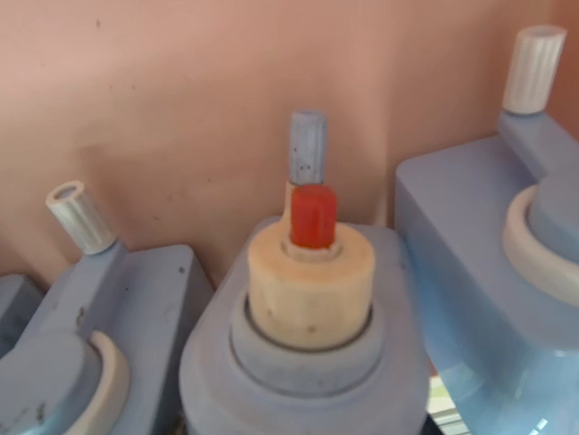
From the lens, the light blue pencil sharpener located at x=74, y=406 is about 3 inches away.
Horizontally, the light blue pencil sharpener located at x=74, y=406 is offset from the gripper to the left.
